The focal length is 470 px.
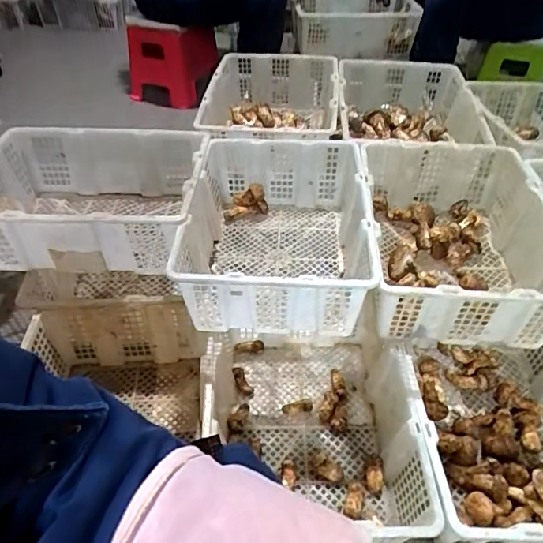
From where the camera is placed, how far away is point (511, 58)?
1740 mm

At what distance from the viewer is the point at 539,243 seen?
896mm

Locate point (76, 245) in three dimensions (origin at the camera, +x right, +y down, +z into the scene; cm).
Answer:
(-39.4, -5.2, 93.9)

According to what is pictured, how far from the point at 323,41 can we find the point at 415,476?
4.785 ft

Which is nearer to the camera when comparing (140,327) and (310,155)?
(140,327)

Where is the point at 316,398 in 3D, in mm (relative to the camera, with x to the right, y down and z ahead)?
(96, 269, 982)

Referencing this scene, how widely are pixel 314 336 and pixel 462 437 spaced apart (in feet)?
1.223

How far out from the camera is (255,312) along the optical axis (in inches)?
33.33

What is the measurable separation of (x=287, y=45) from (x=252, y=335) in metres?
1.520

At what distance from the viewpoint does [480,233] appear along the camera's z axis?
108.4 cm

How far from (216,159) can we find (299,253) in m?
0.287

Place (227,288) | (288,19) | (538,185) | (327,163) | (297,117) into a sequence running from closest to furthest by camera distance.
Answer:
(227,288)
(538,185)
(327,163)
(297,117)
(288,19)

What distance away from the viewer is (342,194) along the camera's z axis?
45.11 inches

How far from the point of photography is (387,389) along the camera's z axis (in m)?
0.897

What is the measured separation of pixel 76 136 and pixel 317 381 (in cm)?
82.8

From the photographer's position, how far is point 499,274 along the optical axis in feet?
3.264

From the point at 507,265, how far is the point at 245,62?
963 mm

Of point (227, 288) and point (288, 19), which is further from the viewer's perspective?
point (288, 19)

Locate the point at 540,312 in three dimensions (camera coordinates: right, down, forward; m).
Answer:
(0.447, 0.068, 0.775)

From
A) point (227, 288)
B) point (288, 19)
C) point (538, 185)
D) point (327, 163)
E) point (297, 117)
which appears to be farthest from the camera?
point (288, 19)

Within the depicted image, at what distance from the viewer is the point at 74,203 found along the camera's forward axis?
3.955ft

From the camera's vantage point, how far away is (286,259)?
1.030 metres
